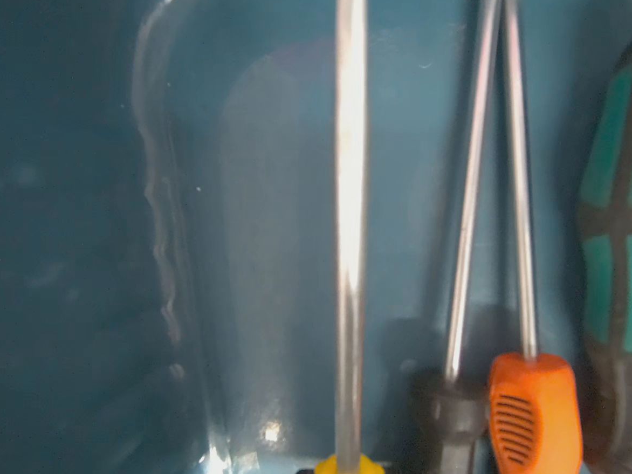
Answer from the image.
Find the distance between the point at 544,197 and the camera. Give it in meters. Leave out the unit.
0.097
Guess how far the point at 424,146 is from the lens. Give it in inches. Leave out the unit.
4.0
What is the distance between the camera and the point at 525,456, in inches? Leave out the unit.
3.5
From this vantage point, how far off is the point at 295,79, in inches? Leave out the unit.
4.0
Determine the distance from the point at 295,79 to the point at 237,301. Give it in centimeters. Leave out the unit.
6.1
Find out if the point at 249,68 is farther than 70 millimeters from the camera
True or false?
true
